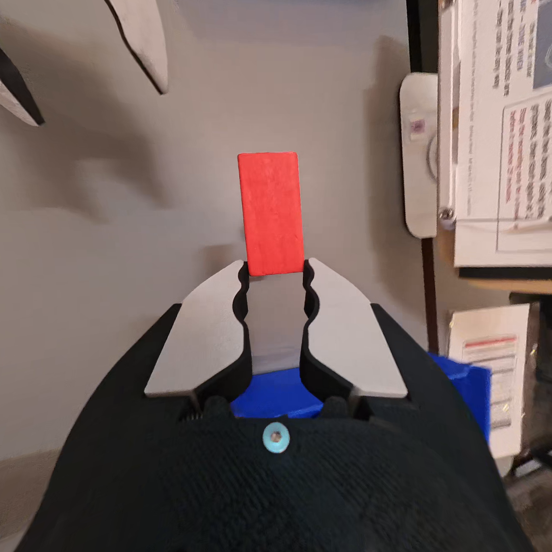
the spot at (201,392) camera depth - 6.3cm.
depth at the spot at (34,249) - 23.6cm.
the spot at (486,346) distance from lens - 40.1cm.
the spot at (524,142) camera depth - 19.9cm.
